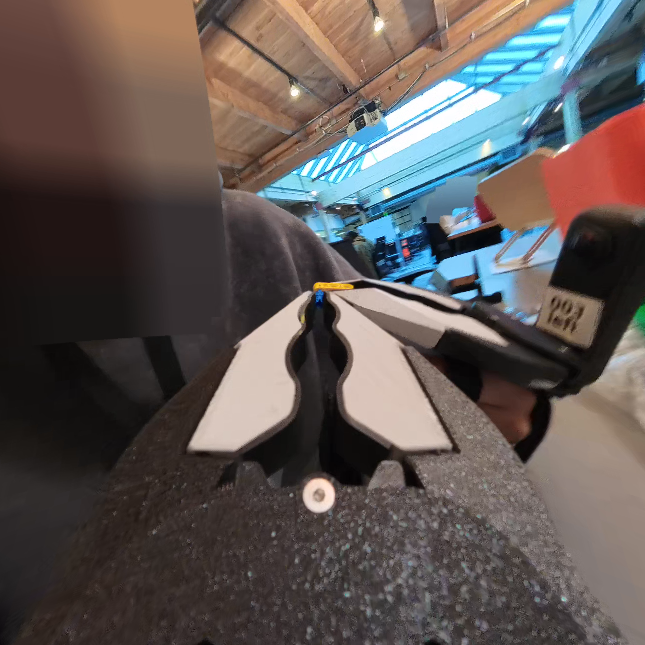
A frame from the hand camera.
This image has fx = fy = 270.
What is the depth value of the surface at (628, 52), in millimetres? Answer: 4142 millimetres
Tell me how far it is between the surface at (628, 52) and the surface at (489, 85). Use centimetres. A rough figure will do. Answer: 182 centimetres
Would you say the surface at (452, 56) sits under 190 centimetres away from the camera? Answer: no
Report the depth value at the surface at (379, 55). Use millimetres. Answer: 3960 millimetres
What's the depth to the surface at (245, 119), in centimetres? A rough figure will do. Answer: 437 centimetres
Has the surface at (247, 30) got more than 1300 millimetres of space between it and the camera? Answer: yes
